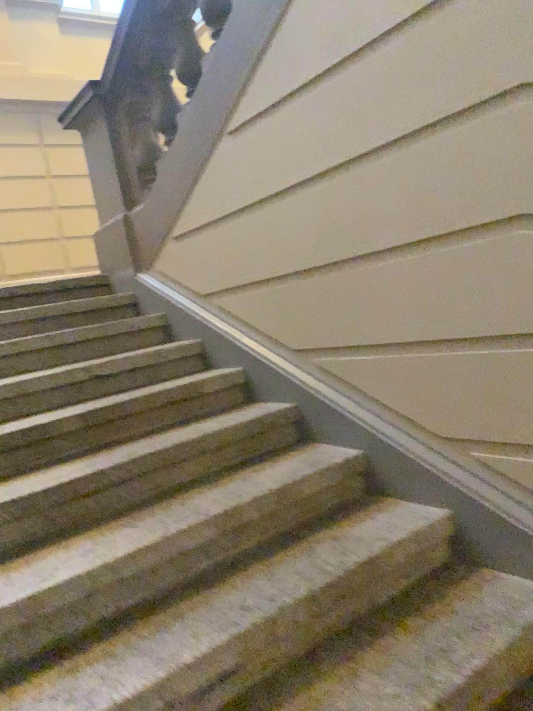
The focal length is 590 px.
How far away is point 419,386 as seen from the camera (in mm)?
1873

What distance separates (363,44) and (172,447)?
1401mm

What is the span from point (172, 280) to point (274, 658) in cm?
209

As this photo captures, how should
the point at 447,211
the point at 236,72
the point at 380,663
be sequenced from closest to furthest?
the point at 380,663 < the point at 447,211 < the point at 236,72

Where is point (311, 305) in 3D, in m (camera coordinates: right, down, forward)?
(0.17, -0.16, 2.23)

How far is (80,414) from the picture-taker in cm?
219

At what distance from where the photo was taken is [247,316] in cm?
260

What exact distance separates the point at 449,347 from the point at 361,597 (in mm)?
744

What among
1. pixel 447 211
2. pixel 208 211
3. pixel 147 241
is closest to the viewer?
pixel 447 211

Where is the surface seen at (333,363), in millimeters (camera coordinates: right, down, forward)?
(250, 59, 2182)

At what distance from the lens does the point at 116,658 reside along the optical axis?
1335 millimetres

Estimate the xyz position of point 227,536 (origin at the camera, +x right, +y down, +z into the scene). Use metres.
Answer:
(-0.11, 0.54, 1.70)

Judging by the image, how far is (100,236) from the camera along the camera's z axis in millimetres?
3594

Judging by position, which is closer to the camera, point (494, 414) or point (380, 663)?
point (380, 663)

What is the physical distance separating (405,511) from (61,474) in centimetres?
108

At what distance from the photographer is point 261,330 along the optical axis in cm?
253

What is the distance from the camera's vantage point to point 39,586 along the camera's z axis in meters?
1.44

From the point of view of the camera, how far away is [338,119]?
1.93 m

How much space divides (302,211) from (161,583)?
1.34 m

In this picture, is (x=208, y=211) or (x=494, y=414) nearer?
(x=494, y=414)

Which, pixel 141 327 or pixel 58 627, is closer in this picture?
pixel 58 627

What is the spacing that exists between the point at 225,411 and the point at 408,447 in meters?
0.81

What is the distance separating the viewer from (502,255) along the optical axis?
1.55 m
